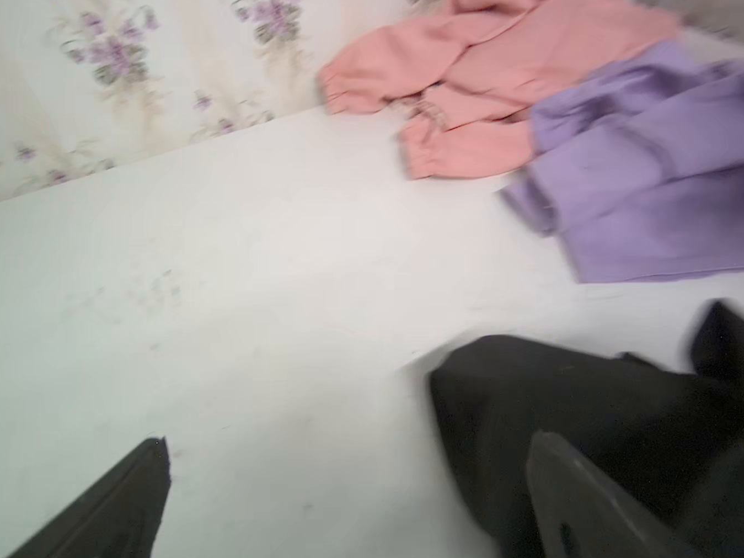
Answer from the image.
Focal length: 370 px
Tell me the sideways distance I'd have to cover to line up with the lilac garment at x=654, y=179. Roughly is fine. Tell me briefly.
260 mm right.
Along the viewing direction, how far away is the lilac garment? Roughly is fine. Answer in a sentence.
It's roughly 314 mm from the lens.
